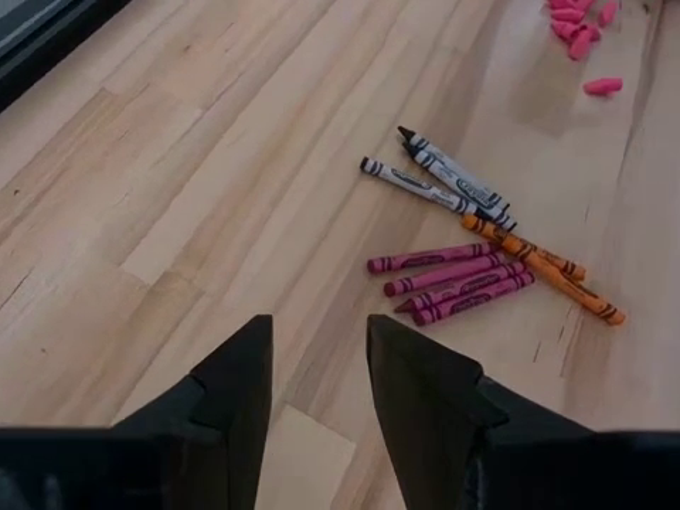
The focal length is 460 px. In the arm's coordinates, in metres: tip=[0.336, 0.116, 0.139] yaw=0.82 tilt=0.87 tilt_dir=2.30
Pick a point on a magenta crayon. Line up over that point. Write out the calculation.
Magenta crayon: at (432, 313)
Where the gripper would land: (279, 436)
Error right in the picture: about 0.086 m
Error up in the picture: about 0.066 m
Picture right, in the arm's axes = (cos(yaw), sin(yaw)) = (cos(0.82), sin(0.82)) = (0.682, 0.731)
Picture up, in the arm's axes = (-sin(yaw), cos(yaw)) = (-0.731, 0.682)
Move = error right * picture right + error up * picture up = 0.086 * (0.682, 0.731) + 0.066 * (-0.731, 0.682) = (0.010, 0.108) m
Goal = tip + move = (0.336, 0.116) + (0.010, 0.108) = (0.346, 0.224) m
Length of the move = sqrt(0.010^2 + 0.108^2) = 0.108 m
Lined up before moving (within 0.02 m)? 0.108 >= 0.02, so no
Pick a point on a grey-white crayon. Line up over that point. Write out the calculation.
Grey-white crayon: at (479, 193)
Where the gripper would land: (279, 436)
Error right in the picture: about 0.132 m
Error up in the picture: about 0.152 m
Picture right, in the arm's axes = (cos(yaw), sin(yaw)) = (cos(0.82), sin(0.82)) = (0.682, 0.731)
Picture up, in the arm's axes = (-sin(yaw), cos(yaw)) = (-0.731, 0.682)
Move = error right * picture right + error up * picture up = 0.132 * (0.682, 0.731) + 0.152 * (-0.731, 0.682) = (-0.021, 0.200) m
Goal = tip + move = (0.336, 0.116) + (-0.021, 0.200) = (0.315, 0.316) m
Length of the move = sqrt((-0.021)^2 + 0.200^2) = 0.201 m
Lined up before moving (within 0.02 m)? 0.201 >= 0.02, so no
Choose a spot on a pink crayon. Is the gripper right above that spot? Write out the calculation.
Pink crayon: at (458, 288)
Where the gripper would land: (279, 436)
Error right in the picture: about 0.105 m
Error up in the picture: about 0.083 m
Picture right, in the arm's axes = (cos(yaw), sin(yaw)) = (cos(0.82), sin(0.82)) = (0.682, 0.731)
Picture up, in the arm's axes = (-sin(yaw), cos(yaw)) = (-0.731, 0.682)
Move = error right * picture right + error up * picture up = 0.105 * (0.682, 0.731) + 0.083 * (-0.731, 0.682) = (0.011, 0.133) m
Goal = tip + move = (0.336, 0.116) + (0.011, 0.133) = (0.347, 0.249) m
Length of the move = sqrt(0.011^2 + 0.133^2) = 0.133 m
Lined up (within 0.02 m)? 0.133 >= 0.02, so no
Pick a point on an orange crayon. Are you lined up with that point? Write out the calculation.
Orange crayon: at (517, 247)
Where the gripper would land: (279, 436)
Error right in the picture: about 0.146 m
Error up in the picture: about 0.110 m
Picture right, in the arm's axes = (cos(yaw), sin(yaw)) = (cos(0.82), sin(0.82)) = (0.682, 0.731)
Picture up, in the arm's axes = (-sin(yaw), cos(yaw)) = (-0.731, 0.682)
Move = error right * picture right + error up * picture up = 0.146 * (0.682, 0.731) + 0.110 * (-0.731, 0.682) = (0.019, 0.182) m
Goal = tip + move = (0.336, 0.116) + (0.019, 0.182) = (0.355, 0.298) m
Length of the move = sqrt(0.019^2 + 0.182^2) = 0.183 m
Lined up (within 0.02 m)? 0.183 >= 0.02, so no
